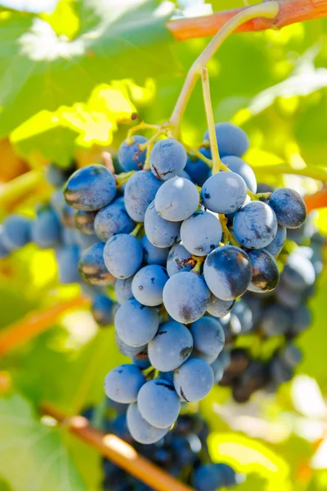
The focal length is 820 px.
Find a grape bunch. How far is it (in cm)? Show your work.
Position in the image: (176, 263)
Opposite edges: (150, 442), (216, 125)
Apparent span = √((216 - 150)² + (442 - 125)²) = 324 px
Physical span ≈ 12.3 cm
Distance = focal length × physical span / apparent span = 820 × 12.3 / 324 = 31.1 cm
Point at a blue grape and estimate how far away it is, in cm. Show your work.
Position in the image: (185, 297)
Opposite edges: (185, 272), (187, 323)
Apparent span = √((187 - 185)² + (323 - 272)²) = 51 px
Physical span ≈ 1.8 cm
Distance = focal length × physical span / apparent span = 820 × 1.8 / 51 = 28.9 cm
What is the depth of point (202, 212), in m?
0.30
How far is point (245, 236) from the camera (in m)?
0.30
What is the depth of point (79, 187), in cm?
33.2
